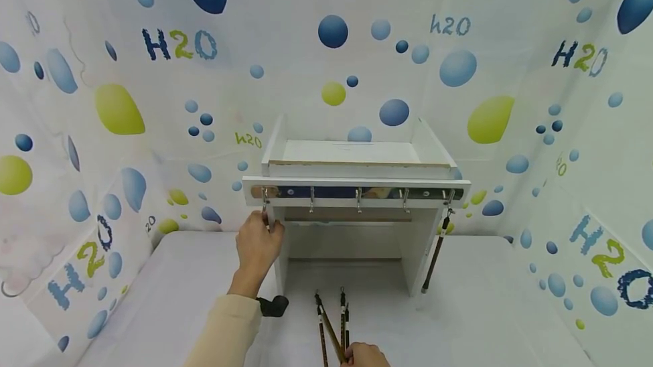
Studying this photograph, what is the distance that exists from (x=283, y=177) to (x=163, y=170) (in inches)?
18.07

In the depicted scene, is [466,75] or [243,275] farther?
[466,75]

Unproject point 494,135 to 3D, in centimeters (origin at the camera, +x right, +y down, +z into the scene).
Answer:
(41.2, -13.0, 77.4)

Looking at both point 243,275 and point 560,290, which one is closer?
point 243,275

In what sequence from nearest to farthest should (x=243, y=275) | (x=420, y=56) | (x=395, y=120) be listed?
(x=243, y=275) < (x=420, y=56) < (x=395, y=120)

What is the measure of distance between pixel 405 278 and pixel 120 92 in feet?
2.579

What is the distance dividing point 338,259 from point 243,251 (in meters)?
0.357

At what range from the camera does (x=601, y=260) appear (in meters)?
0.587

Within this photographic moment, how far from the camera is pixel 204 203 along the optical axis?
881 millimetres

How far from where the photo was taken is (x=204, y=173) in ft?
2.596

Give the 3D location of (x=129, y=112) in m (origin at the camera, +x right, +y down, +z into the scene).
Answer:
(-0.425, -0.170, 0.726)

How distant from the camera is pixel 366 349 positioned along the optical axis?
53.8cm

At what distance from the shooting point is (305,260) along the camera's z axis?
2.721 feet

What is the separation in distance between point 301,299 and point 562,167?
0.678 m

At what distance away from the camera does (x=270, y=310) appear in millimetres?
502

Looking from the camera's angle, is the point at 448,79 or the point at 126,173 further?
the point at 126,173

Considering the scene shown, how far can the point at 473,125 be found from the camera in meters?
0.743

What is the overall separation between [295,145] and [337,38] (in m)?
0.260

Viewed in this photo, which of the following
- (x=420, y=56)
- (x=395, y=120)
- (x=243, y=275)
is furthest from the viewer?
(x=395, y=120)

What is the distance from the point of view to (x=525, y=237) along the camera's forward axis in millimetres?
834

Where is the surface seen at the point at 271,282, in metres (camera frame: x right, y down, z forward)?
(-0.127, 0.256, 0.743)

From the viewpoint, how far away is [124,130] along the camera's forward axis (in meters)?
0.751

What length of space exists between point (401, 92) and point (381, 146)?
0.142 meters
